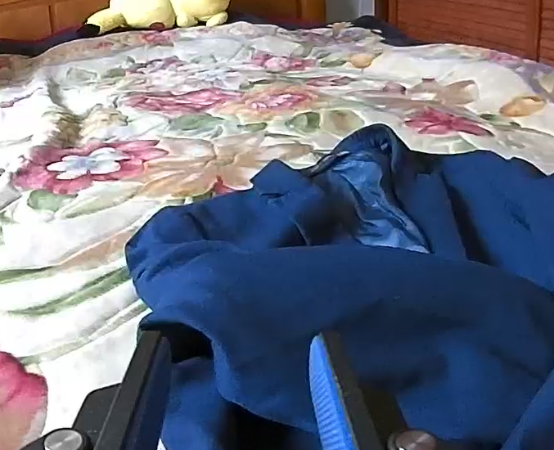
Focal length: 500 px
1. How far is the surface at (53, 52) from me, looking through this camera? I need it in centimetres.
129.4 cm
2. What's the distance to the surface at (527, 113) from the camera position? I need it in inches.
29.9 in
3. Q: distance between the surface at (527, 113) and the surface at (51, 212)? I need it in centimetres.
73.0 cm
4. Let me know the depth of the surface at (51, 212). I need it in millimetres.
498 mm
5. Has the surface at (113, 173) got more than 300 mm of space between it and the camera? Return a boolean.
true
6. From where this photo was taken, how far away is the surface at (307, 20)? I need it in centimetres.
181.9 cm
